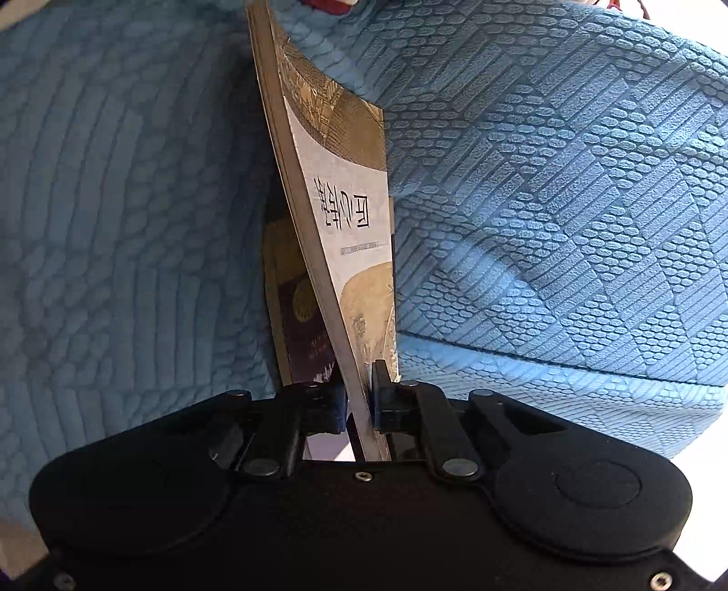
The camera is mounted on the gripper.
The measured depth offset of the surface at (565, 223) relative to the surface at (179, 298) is 10 cm.
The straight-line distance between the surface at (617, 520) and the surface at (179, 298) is 18 cm.
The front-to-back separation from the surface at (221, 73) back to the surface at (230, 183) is 3 cm.
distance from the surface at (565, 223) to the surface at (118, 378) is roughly 33 cm
